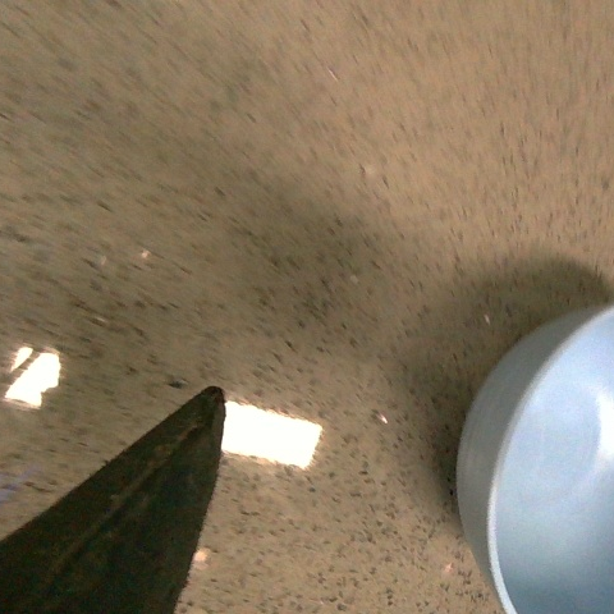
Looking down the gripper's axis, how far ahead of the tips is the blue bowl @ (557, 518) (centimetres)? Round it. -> 7
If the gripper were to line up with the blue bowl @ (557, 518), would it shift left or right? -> right
